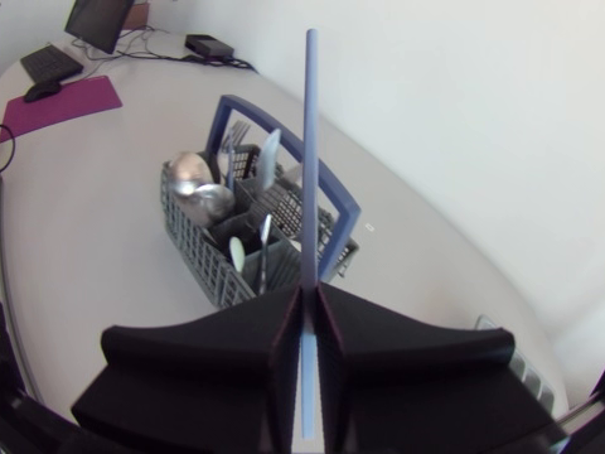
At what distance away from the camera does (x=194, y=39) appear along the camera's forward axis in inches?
37.05

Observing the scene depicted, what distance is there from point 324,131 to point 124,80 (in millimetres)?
639

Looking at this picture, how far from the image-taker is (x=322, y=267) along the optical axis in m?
0.263

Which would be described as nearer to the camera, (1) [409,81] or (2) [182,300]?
(2) [182,300]

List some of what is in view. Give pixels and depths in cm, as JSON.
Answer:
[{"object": "grey basket", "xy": [201, 257], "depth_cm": 31.5}, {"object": "thin blue stick", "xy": [308, 150], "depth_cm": 11.2}]

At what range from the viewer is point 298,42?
824 mm

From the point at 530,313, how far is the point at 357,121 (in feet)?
2.460

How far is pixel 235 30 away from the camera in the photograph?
3.250ft

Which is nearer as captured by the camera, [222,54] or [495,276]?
[495,276]

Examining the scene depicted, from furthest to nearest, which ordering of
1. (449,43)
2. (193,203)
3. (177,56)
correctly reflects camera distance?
(177,56) → (449,43) → (193,203)

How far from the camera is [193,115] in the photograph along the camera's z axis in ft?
2.070

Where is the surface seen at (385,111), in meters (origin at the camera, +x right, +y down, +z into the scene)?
(0.230, -0.321, 0.731)

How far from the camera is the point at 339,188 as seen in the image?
0.785ft

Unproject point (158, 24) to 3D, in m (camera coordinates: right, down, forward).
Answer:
(-1.017, -1.372, 1.423)

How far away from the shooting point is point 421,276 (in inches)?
20.46

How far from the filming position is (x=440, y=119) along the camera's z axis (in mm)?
636

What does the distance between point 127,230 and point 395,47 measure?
0.752m

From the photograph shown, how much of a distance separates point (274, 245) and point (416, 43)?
654 mm
